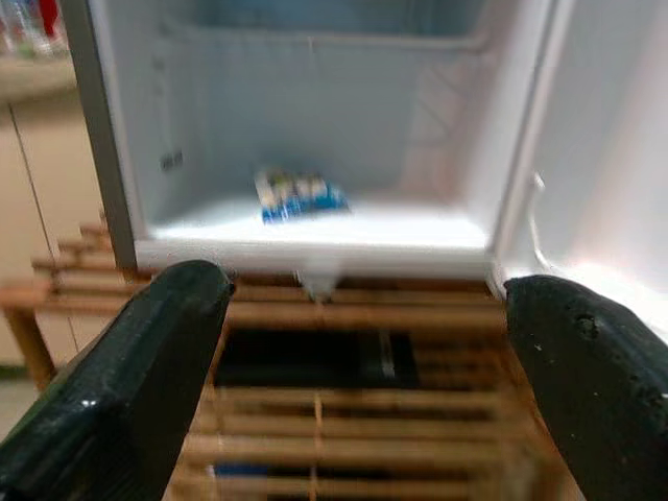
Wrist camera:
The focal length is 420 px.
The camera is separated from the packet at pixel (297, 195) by 483 mm.
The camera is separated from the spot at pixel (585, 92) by 256 mm.
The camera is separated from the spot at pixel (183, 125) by 501 mm.
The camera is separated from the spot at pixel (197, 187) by 530 mm.
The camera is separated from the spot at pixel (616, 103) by 260 mm.
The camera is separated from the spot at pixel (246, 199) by 525 mm.
